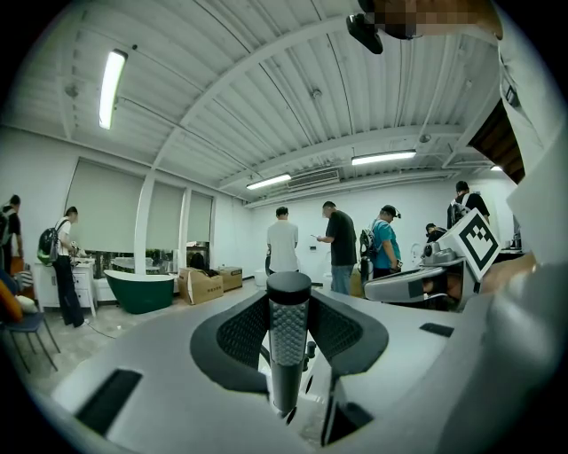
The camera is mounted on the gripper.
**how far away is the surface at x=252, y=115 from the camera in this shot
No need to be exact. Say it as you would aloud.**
One hundred forty-nine centimetres.

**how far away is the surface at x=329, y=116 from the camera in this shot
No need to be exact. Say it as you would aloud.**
One hundred fifty centimetres.

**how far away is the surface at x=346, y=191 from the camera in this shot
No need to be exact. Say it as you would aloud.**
Three hundred twenty centimetres.

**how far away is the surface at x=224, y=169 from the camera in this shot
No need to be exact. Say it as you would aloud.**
Two hundred seventy-nine centimetres.

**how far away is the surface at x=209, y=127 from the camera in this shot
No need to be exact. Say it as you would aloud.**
One hundred fifty-seven centimetres.

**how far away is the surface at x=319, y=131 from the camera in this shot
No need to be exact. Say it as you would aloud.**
One hundred eighty centimetres.

